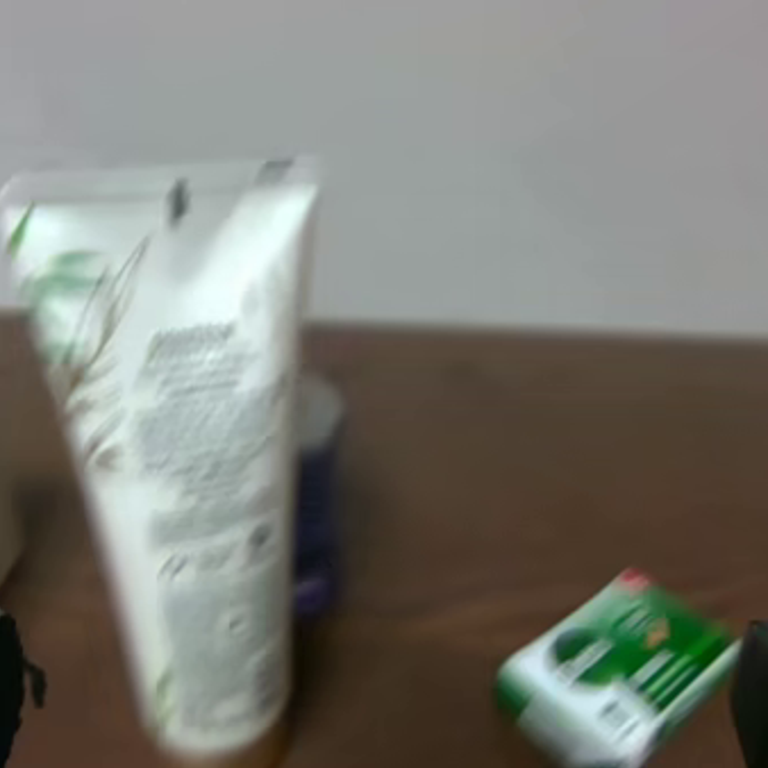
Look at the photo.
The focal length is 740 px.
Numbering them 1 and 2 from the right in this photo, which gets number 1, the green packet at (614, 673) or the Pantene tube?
The green packet
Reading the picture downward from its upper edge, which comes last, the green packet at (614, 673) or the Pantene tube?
The green packet
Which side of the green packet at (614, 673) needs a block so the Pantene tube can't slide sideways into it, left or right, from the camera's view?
Left
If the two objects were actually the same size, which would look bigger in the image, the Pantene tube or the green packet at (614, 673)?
The Pantene tube
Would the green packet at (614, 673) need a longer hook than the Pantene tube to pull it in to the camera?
Yes
